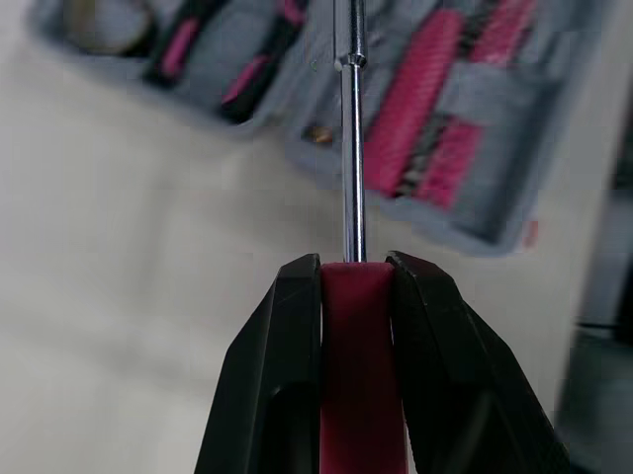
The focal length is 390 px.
How far would I have to move to get from the screwdriver located at (354, 178) to the spot at pixel (203, 225) in a straight line? Use a full sentence.
The Euclidean distance from the screwdriver located at (354, 178) to the spot at pixel (203, 225) measures 0.107 m.
How far is the spot at pixel (298, 28) away from the spot at pixel (606, 204)? Use a full sentence.
Taking depth into account, the spot at pixel (298, 28) and the spot at pixel (606, 204) are 0.177 m apart.
Check whether the screwdriver located at (354, 178) lies at a greater depth than the spot at pixel (203, 225). Write 1 for yes and 0 for no.
0
